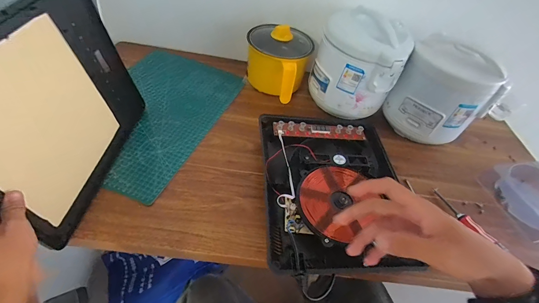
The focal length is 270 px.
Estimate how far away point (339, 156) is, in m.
0.496
